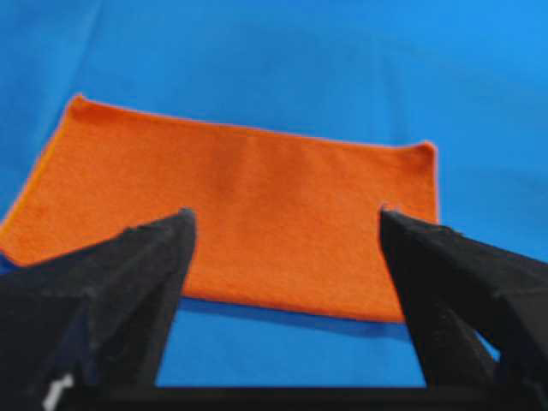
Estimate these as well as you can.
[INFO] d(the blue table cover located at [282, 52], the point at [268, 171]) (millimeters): 146
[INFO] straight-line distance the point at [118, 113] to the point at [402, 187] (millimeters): 236
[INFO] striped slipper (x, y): Striped slipper not found
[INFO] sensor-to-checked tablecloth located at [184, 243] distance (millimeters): No checked tablecloth visible
